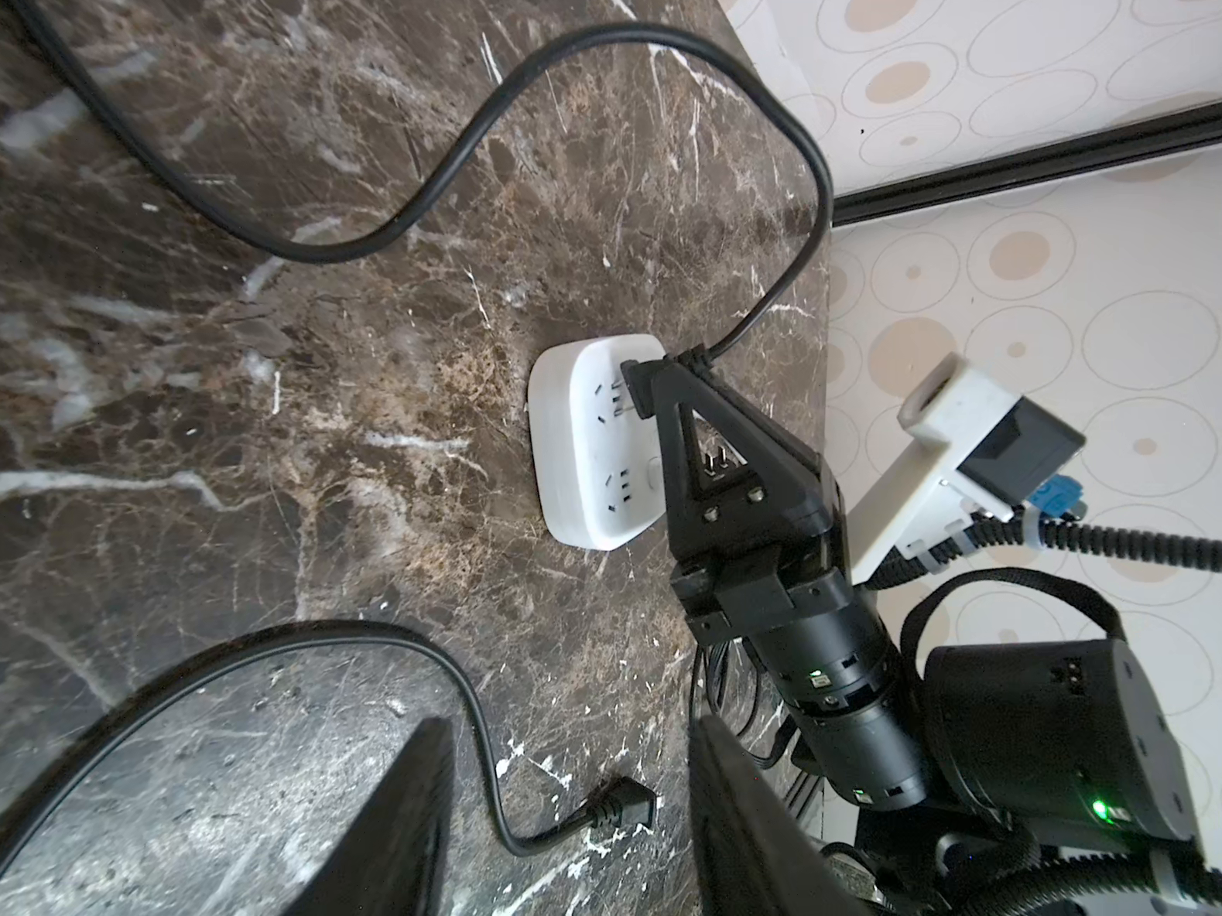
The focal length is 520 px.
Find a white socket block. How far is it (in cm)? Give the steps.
Pixel: (597, 456)
Edge pixels: (596, 339), (596, 549)
Size in pixels = 549 - 339 = 210 px
Real size ≈ 9.5 cm
Depth = focal length * real size / size in pixels = 520 * 9.5 / 210 = 23.5 cm
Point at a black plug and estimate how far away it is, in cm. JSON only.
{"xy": [623, 804], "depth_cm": 29.8}
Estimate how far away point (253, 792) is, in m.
0.159
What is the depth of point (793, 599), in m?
0.195
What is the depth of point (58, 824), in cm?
12.5
